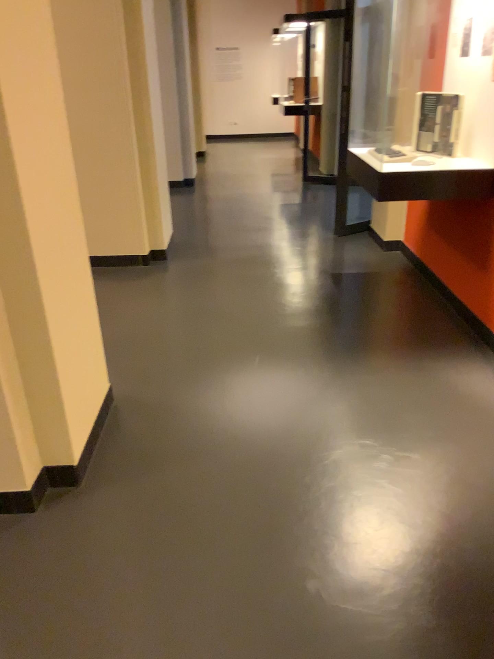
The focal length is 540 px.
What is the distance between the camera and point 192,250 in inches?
183

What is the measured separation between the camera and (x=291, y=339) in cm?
306

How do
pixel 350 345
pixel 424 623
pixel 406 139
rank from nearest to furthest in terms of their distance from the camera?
pixel 424 623, pixel 350 345, pixel 406 139

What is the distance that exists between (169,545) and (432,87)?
3150 mm

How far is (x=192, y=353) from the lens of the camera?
9.68 feet

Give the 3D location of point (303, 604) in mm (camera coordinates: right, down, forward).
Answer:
(162, 795, 1531)

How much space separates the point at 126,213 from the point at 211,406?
225cm

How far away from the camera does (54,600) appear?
1573mm

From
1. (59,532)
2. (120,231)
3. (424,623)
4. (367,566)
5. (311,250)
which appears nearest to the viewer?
(424,623)

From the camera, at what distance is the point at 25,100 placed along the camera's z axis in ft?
5.25

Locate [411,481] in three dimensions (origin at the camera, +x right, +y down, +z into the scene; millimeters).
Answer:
(603, 578, 1977)

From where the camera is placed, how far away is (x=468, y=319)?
3.19 metres

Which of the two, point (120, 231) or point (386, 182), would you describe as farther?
point (120, 231)

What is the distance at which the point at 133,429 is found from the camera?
2324mm

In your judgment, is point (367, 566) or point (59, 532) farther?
point (59, 532)

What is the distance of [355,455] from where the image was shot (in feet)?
6.97

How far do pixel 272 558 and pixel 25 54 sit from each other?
1686 mm

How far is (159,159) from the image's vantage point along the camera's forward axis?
4.32 m

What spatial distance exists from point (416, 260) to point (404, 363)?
65.1 inches

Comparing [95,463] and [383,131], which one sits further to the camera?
[383,131]

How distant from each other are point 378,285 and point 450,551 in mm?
2315

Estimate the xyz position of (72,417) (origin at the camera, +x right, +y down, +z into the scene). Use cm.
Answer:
(-63, 35, 199)

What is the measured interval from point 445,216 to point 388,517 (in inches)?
89.2
